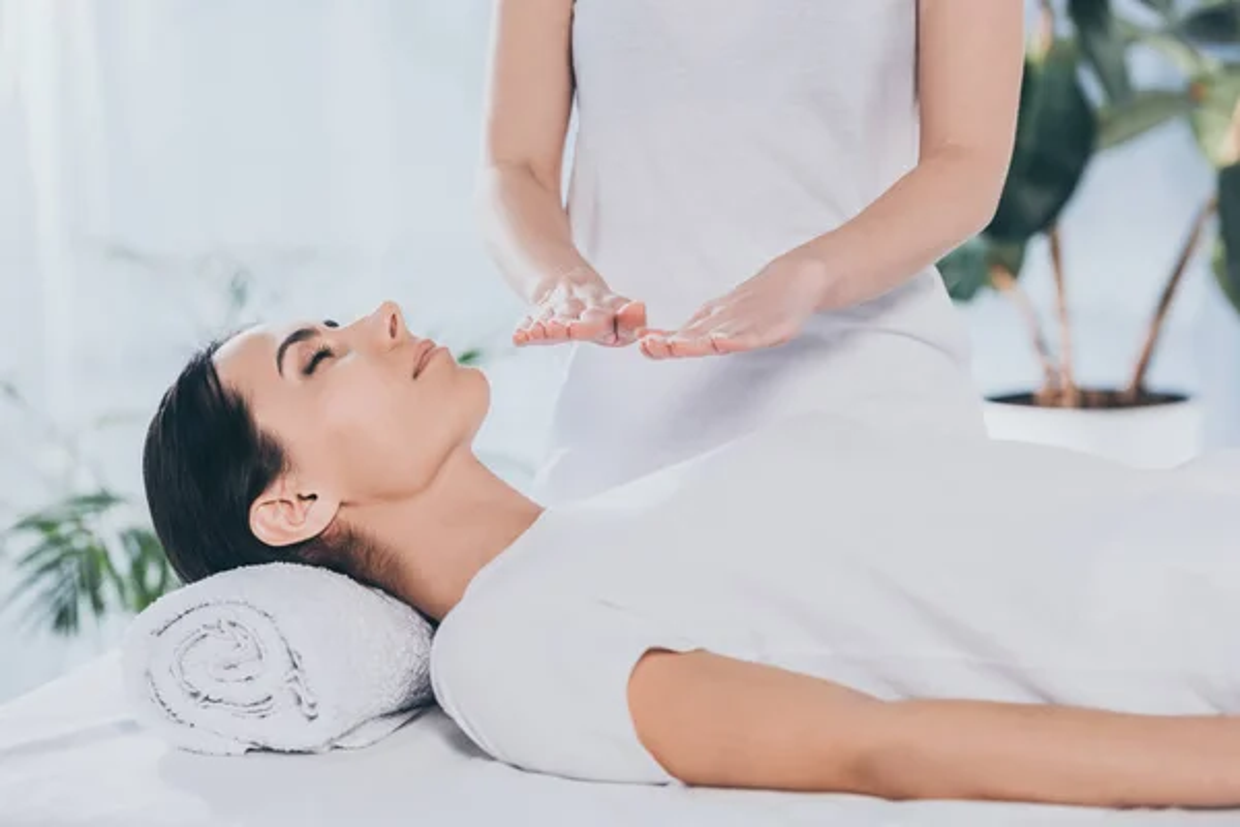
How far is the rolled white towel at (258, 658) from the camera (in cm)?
192.5
